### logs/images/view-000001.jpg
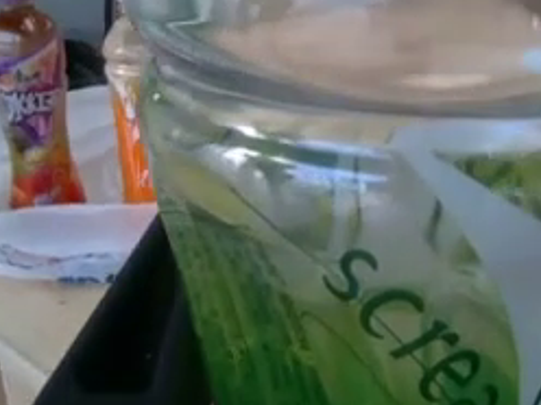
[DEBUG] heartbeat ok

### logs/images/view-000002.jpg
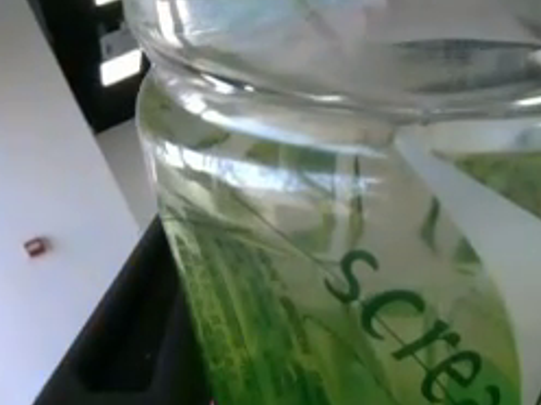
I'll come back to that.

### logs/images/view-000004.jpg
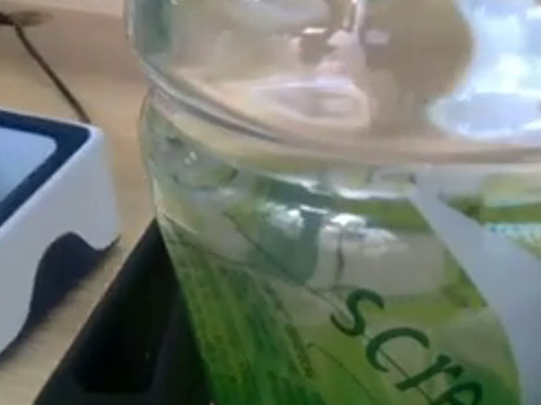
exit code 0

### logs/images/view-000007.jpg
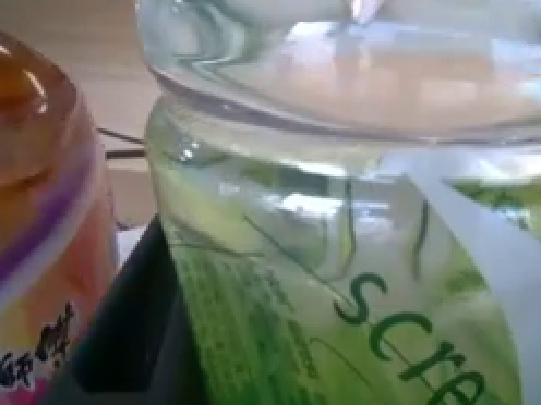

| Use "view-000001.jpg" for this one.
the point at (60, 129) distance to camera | 63.6 centimetres |
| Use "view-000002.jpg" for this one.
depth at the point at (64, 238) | 350.2 centimetres |
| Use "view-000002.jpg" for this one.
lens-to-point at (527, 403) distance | 7.7 centimetres |
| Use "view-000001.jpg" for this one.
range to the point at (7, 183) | 70.6 centimetres |
